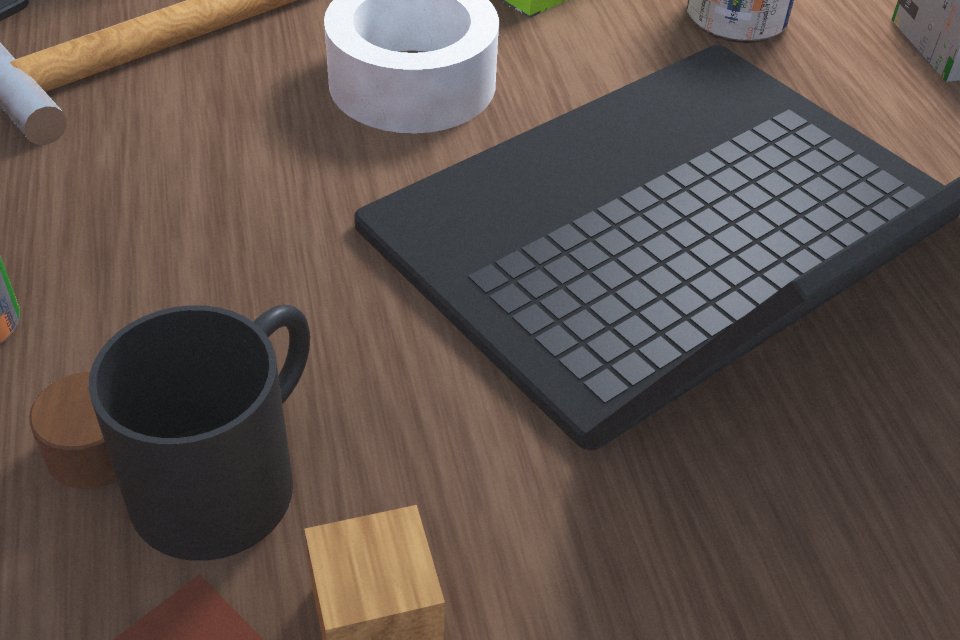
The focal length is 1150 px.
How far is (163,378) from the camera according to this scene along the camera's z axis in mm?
525

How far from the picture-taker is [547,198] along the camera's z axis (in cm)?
67.5

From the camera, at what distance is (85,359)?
59.2 cm

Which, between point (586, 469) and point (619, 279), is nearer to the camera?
point (586, 469)

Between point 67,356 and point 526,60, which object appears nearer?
point 67,356

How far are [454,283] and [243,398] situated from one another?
0.14 meters

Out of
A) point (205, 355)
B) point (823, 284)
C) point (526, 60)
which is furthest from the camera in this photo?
point (526, 60)

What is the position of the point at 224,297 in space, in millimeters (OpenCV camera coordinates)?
(-139, -12, 626)

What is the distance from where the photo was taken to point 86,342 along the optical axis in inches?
23.62

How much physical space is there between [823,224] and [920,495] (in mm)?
181

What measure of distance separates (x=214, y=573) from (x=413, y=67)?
337 millimetres

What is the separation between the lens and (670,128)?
72.6 centimetres

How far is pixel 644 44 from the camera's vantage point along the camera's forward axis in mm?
813

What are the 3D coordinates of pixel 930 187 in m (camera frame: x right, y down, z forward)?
(0.273, -0.080, 0.695)

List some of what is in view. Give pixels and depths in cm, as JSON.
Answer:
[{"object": "mug", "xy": [193, 395], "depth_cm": 54.1}, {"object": "cube", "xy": [375, 578], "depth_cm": 45.6}]

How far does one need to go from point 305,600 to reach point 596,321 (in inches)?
8.33

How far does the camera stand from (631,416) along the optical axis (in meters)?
0.51

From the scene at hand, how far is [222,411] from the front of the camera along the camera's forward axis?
55.2 cm
